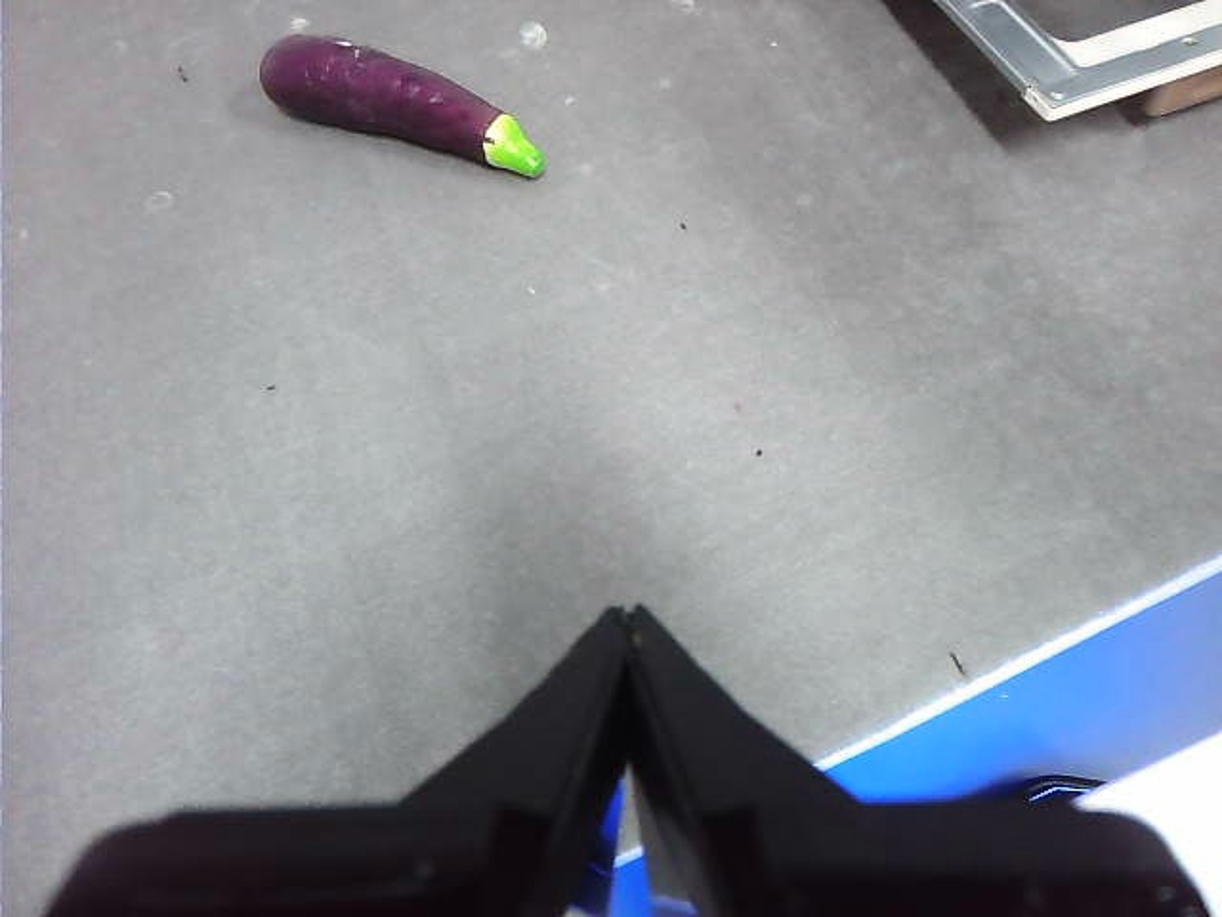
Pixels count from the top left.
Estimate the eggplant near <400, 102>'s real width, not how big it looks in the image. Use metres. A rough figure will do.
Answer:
around 0.04 m
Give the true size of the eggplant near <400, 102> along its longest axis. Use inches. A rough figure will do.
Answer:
around 6 in
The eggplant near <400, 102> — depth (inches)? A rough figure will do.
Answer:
around 18 in
